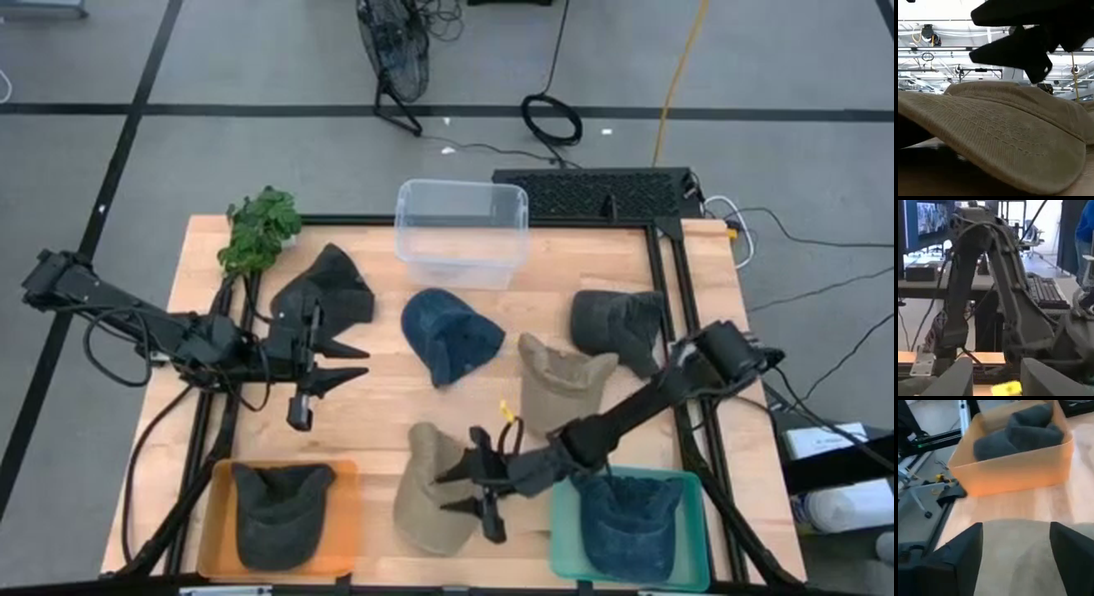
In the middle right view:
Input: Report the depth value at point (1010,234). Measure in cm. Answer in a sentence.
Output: Measured from the camera, point (1010,234) is 49.7 cm away.
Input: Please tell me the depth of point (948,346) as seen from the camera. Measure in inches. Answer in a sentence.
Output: Point (948,346) appears at a camera distance of 27.8 in.
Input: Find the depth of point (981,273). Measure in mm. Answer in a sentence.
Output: The distance between the lens and point (981,273) is 1287 mm.
